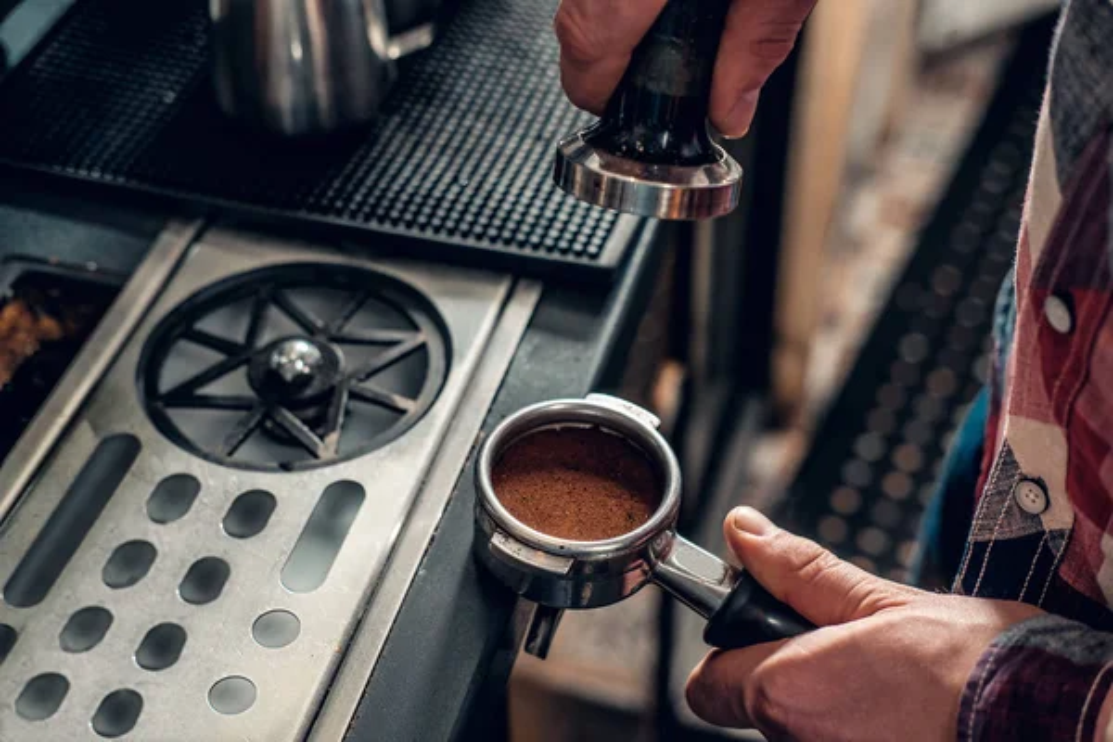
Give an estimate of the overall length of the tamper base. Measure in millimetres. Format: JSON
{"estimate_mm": 58}
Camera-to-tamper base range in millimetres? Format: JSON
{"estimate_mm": 565}
